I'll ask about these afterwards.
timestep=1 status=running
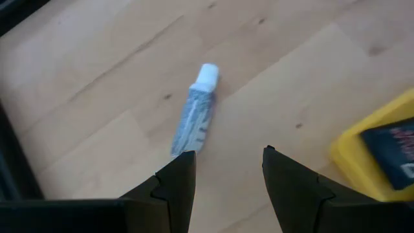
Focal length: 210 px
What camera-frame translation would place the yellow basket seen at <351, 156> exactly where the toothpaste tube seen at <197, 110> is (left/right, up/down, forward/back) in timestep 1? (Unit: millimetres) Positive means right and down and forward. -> (-121, -36, +3)
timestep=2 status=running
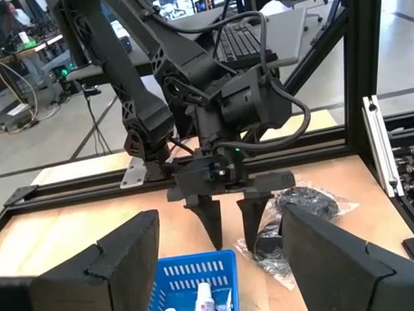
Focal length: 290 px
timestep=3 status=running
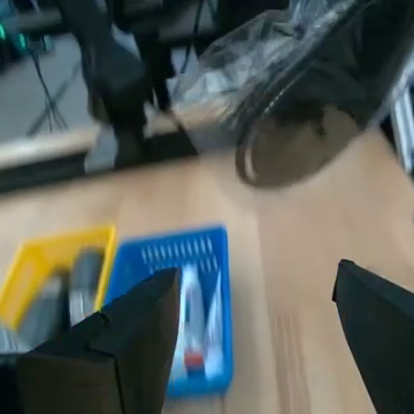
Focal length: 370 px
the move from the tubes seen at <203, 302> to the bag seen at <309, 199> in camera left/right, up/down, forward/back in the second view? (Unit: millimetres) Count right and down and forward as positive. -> (+160, -106, +96)
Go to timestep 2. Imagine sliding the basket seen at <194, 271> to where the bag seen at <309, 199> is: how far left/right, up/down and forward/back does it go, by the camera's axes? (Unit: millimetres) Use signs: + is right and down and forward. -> (+170, -79, +73)
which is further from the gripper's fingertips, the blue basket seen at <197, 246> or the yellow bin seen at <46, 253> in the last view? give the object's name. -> yellow bin
